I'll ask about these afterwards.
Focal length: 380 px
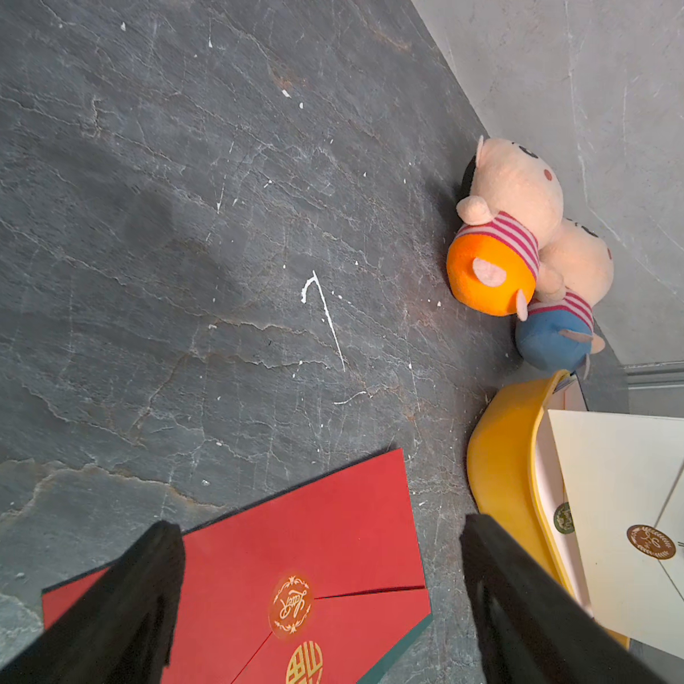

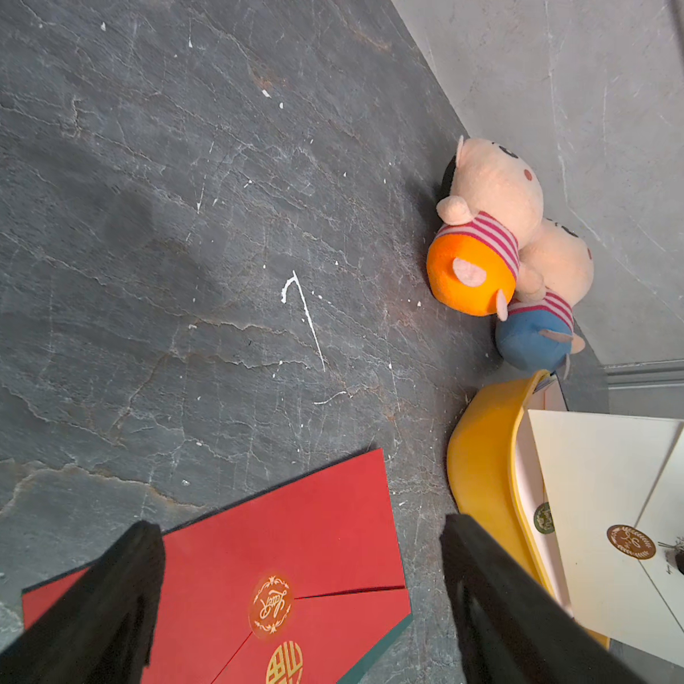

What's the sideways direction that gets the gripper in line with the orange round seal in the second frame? right
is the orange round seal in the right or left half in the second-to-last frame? right
